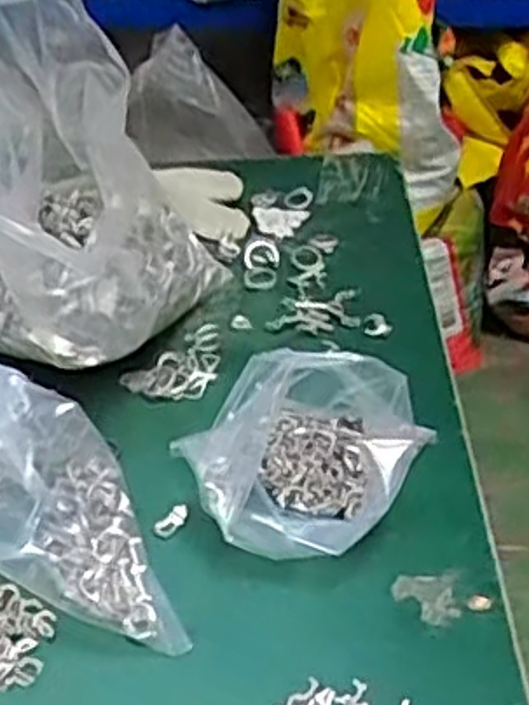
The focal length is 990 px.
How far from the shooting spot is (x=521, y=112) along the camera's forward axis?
1.968m

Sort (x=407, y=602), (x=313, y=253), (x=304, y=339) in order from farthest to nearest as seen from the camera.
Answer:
1. (x=313, y=253)
2. (x=304, y=339)
3. (x=407, y=602)

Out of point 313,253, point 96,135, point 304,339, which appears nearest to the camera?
point 96,135

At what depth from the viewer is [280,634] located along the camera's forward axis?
0.444 m

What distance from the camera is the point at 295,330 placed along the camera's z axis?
637mm

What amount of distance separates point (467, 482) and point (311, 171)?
37.9cm

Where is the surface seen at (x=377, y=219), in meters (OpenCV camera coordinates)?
(0.086, -0.100, 0.756)

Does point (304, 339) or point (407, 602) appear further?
point (304, 339)

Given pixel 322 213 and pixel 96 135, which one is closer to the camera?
pixel 96 135

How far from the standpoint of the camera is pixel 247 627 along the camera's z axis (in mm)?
450

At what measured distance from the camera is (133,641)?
0.439 meters

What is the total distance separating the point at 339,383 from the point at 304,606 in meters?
0.108

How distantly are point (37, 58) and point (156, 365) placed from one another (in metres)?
0.190

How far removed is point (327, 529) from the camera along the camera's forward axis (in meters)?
0.485

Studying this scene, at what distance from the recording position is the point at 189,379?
23.65 inches

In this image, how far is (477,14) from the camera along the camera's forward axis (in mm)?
1846

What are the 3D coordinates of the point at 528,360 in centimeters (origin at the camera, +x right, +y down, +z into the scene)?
(51.0, 1.6, 189.5)

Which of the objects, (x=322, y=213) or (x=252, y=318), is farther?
(x=322, y=213)

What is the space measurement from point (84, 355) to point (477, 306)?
1.373 m

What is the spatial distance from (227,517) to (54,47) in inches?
9.44

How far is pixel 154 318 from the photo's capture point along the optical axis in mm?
589

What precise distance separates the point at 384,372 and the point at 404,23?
1.310 meters

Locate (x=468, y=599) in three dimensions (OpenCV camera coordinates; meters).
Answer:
(0.097, 0.117, 0.456)
